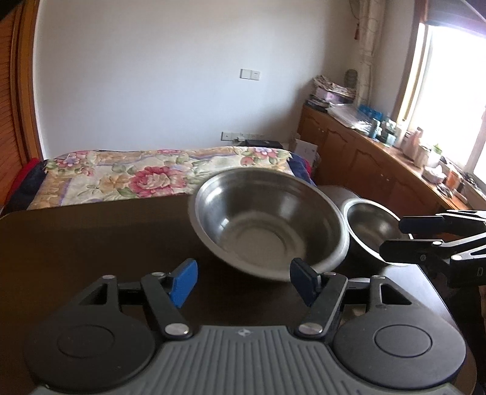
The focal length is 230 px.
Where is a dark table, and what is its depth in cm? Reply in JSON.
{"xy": [90, 243], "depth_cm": 22.0}
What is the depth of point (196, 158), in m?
1.152
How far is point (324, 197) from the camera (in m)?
0.260
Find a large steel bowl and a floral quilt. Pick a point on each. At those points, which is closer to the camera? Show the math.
Large steel bowl: pixel (267, 221), depth ≈ 28.1 cm
Floral quilt: pixel (145, 176), depth ≈ 95.3 cm
Depths: 28.1 < 95.3
Closer: large steel bowl
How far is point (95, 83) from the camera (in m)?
1.253
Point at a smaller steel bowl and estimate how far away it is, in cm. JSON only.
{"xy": [368, 224], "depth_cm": 31.7}
